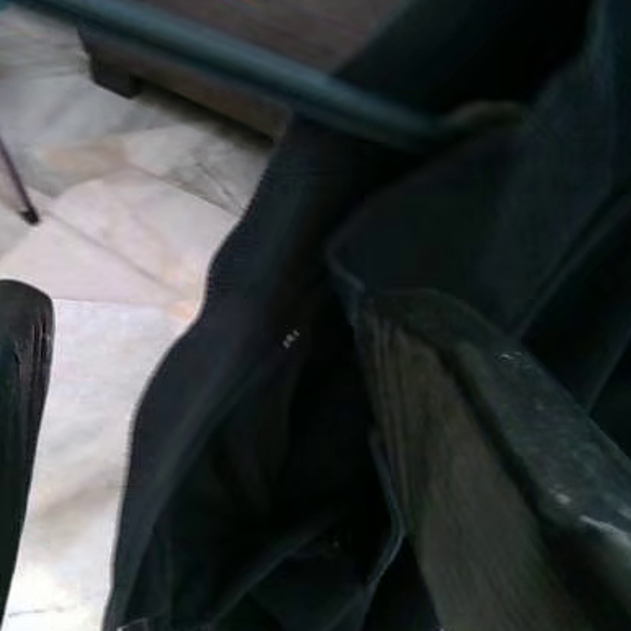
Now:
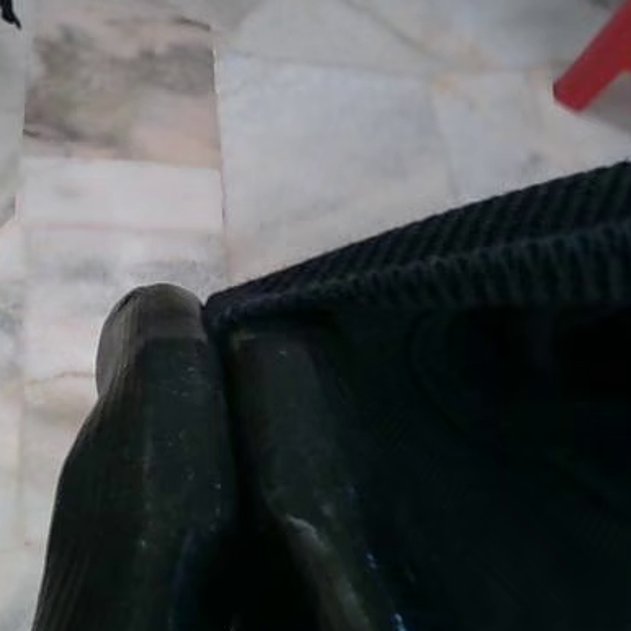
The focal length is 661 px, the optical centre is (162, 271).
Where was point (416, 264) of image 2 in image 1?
on the gripper
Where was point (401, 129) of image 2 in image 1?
[147, 354]
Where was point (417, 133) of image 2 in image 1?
[161, 356]
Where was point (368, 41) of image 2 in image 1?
[113, 276]
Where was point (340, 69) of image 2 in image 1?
[90, 302]
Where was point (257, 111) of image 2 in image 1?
hidden
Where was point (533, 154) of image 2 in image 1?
hidden
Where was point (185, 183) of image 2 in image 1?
out of view
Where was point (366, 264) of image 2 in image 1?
on the gripper
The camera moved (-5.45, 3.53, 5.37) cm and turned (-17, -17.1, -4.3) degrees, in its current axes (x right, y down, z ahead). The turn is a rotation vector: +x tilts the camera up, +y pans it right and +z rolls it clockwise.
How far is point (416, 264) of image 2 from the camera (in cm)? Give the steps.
Same point in image 1: it moves with the camera, so can't triangulate
Depth by eye ≈ 6.5 cm
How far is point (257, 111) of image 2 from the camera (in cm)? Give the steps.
Same point in image 1: hidden, so can't triangulate
Depth by eye ≈ 94.6 cm
